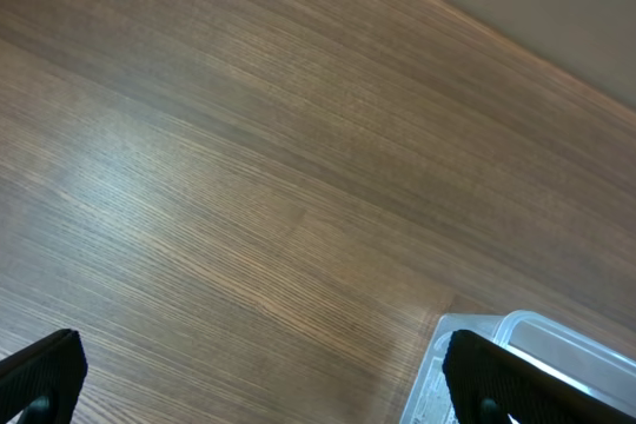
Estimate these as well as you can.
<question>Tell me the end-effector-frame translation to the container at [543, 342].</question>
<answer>right: 0.265 m, down: 0.199 m, forward: 0.203 m</answer>
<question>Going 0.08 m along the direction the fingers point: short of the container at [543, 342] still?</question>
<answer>yes</answer>
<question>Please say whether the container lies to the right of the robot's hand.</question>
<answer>yes</answer>
